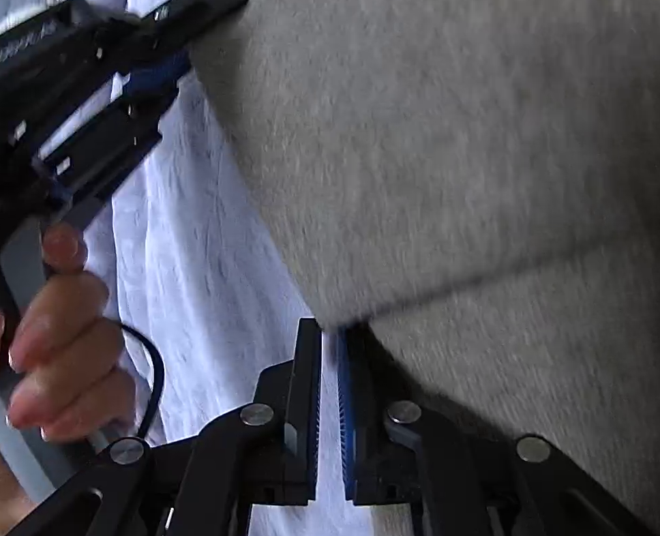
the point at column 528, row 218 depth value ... 69 millimetres
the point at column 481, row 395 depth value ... 87 millimetres
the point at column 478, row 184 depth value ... 75 millimetres
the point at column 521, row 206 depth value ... 69 millimetres
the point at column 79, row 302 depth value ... 115 millimetres
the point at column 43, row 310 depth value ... 103 millimetres
